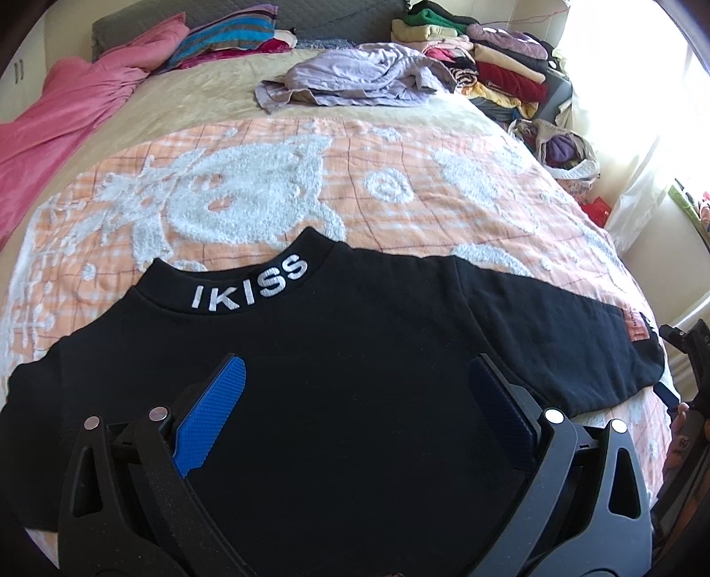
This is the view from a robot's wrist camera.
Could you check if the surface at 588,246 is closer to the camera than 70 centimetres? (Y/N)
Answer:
Y
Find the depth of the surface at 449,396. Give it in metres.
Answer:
It's 0.163 metres away.
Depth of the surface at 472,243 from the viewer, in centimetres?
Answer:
Roughly 27.0 centimetres from the viewpoint.
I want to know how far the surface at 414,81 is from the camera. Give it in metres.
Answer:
0.539 metres or so.
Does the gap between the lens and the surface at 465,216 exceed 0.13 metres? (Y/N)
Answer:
Y
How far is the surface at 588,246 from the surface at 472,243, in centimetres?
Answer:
Roughly 24.7 centimetres.
